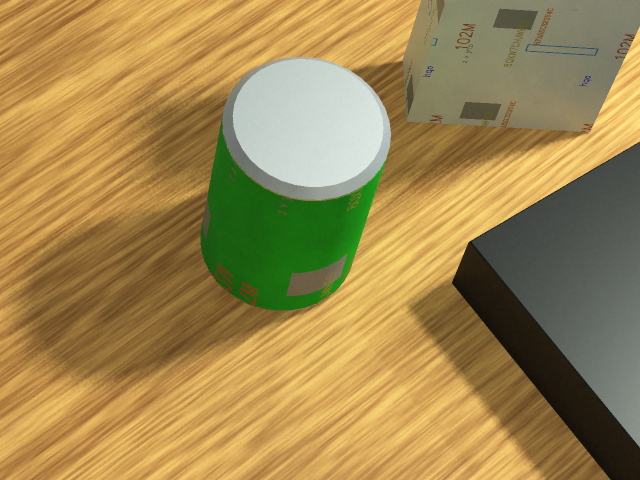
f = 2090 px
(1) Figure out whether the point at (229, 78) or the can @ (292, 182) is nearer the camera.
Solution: the can @ (292, 182)
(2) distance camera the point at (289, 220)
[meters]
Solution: 0.906 m
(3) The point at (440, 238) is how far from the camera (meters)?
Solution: 1.016 m
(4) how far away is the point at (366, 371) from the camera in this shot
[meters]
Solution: 0.974 m
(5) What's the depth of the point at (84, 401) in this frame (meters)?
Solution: 0.945 m
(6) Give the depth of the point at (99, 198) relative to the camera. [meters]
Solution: 0.999 m
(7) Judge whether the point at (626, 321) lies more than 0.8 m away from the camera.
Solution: yes
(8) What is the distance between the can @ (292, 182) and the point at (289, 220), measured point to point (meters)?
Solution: 0.024 m
